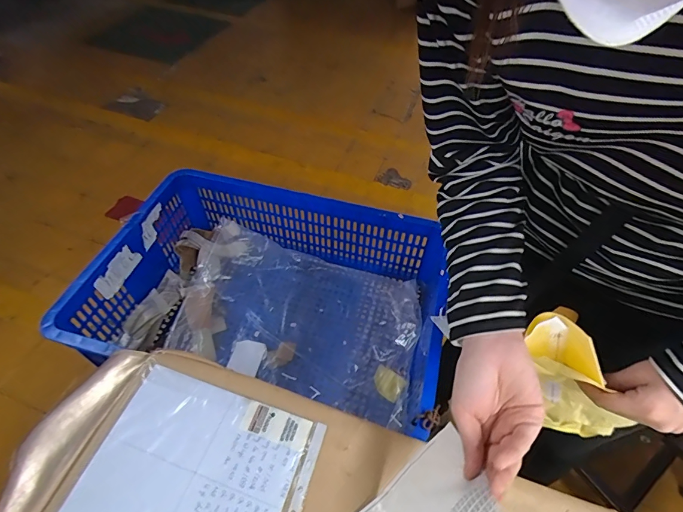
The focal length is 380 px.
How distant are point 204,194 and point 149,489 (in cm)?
60.4

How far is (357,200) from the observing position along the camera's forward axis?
5.832 ft

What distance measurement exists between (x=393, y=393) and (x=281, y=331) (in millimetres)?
254

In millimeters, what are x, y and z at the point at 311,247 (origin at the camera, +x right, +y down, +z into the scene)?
(-71, -19, 892)

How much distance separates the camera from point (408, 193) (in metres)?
1.77

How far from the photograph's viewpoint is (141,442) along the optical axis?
41.9 cm

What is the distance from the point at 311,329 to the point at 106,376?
0.38 m

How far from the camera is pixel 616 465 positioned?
991 mm

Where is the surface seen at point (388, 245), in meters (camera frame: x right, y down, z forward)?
(0.099, -0.022, 0.802)

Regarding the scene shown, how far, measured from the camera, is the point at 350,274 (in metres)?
0.87

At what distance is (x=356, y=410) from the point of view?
0.68 metres

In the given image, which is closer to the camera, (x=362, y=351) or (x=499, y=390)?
(x=499, y=390)

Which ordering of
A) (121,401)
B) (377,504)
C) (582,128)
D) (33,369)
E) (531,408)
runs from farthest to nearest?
(33,369) → (121,401) → (377,504) → (531,408) → (582,128)

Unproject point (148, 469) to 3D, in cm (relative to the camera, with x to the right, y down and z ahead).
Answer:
(-20.6, 22.9, 40.7)

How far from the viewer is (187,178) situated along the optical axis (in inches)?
32.20

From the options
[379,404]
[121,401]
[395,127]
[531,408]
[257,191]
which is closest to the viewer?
[531,408]

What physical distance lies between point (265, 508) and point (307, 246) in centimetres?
57.5

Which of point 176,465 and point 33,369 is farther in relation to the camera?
point 33,369

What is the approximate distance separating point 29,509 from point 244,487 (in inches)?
8.45

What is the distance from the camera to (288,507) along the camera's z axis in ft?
1.27

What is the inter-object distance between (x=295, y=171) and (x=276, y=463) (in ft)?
5.17

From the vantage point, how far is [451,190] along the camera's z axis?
424mm

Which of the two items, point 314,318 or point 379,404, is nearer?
point 379,404
